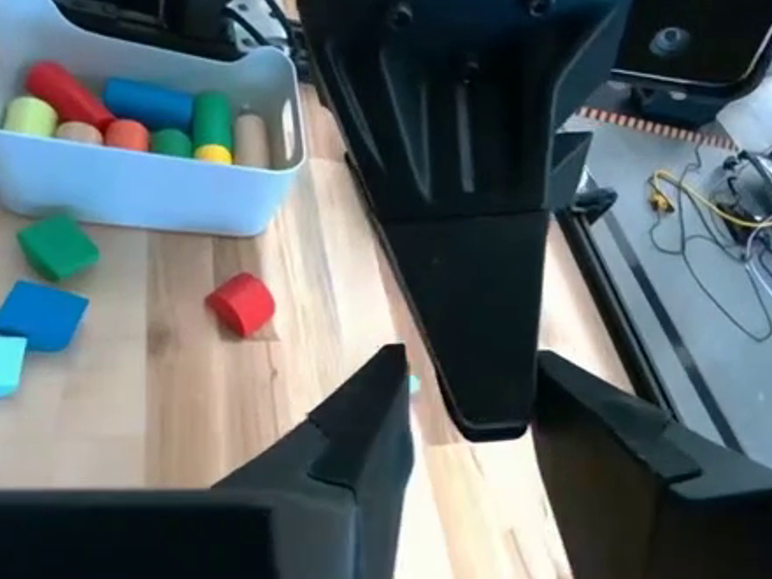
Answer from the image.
**If a divider were set up midway between the small bright-blue block at (39, 316) and the red block at (241, 302), which compartment would the small bright-blue block at (39, 316) end up in, from the camera's view: right or left?
1. left 2. right**
1

**If someone named the wrong side of the red block at (241, 302) for the small bright-blue block at (39, 316) from the camera's view, which side would the error say: right or left?
1. right 2. left**
1

